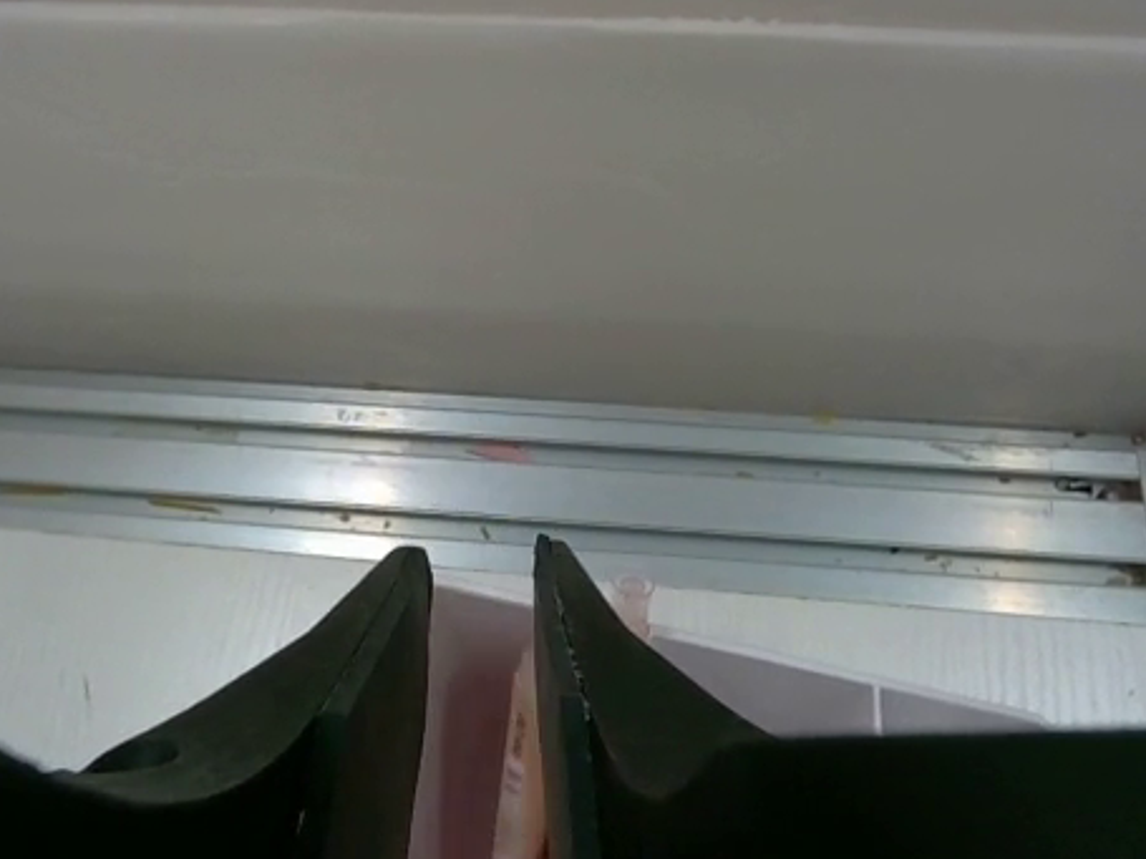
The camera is 12.0 inches above the table.
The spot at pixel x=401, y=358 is 0.0 inches above the table.
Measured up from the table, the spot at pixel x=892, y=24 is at 6.1 inches.
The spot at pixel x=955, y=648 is 0.0 inches above the table.
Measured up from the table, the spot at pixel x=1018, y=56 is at 5.8 inches.
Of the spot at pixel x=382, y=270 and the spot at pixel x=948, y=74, the spot at pixel x=382, y=270 is lower.
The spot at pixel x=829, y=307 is 1.7 inches above the table.
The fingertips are 6.4 inches off the table.
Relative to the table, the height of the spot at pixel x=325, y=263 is 2.2 inches.
